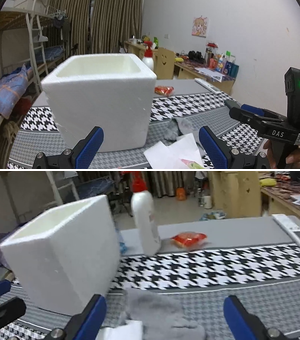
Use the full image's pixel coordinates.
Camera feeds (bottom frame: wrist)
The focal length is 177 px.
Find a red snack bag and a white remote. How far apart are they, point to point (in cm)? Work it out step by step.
Red snack bag: pixel (189, 239), depth ≈ 40.2 cm
White remote: pixel (293, 229), depth ≈ 37.3 cm
Difference across the image ≈ 28.8 cm
Depth difference = 40.2 - 37.3 = 2.9 cm
Distance = √(difference across the image² + depth difference²) = √(28.8² + 2.9²) = 28.9 cm
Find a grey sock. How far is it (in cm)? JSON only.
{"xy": [164, 321], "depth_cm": 24.2}
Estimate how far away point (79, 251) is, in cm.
24.1
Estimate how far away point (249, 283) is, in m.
0.28
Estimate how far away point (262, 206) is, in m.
0.94
